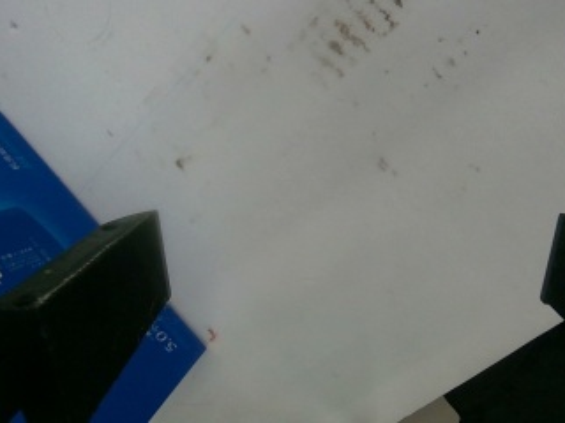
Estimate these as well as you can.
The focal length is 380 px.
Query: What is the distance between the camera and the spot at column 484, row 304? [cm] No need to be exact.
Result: 25 cm from the camera.
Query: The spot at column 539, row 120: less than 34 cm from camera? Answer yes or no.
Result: yes
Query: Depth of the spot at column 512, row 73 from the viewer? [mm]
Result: Looks like 221 mm.
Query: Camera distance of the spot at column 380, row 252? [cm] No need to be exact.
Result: 26 cm, roughly.
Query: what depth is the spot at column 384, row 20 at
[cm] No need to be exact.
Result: That's 23 cm.
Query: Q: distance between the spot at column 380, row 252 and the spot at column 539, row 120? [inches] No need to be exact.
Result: Somewhere around 5 in.
